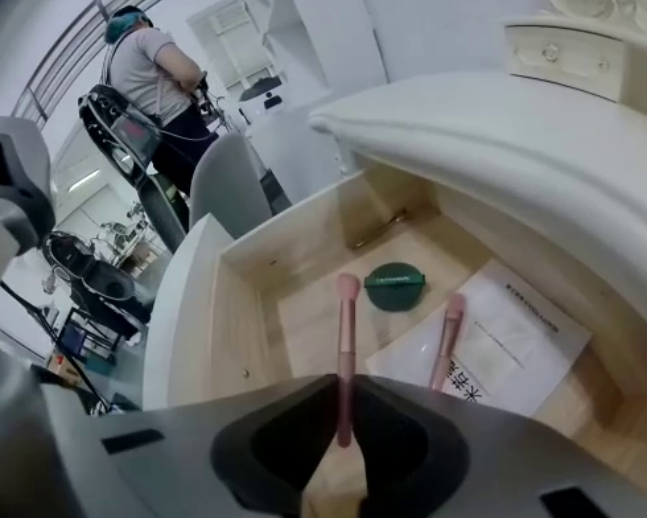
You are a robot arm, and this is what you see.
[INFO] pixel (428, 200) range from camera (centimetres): 23
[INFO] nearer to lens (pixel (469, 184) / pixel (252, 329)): pixel (469, 184)
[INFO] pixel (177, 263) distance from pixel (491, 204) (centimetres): 25
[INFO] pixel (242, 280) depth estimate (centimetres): 23
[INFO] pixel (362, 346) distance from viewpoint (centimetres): 16
